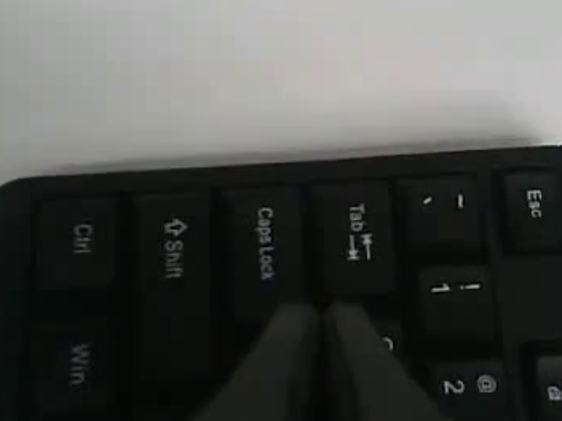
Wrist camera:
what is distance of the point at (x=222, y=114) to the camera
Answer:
I'd say 0.188 m.
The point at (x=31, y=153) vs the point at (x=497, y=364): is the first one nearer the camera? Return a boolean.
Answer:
False
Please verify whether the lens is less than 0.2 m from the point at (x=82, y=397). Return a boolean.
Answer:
True
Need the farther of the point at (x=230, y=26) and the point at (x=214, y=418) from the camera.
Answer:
The point at (x=230, y=26) is further.
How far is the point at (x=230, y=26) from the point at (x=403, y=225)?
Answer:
approx 0.070 m
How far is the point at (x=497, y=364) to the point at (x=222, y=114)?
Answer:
They're about 0.085 m apart.
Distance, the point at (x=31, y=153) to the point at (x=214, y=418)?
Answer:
Best guess: 0.119 m.
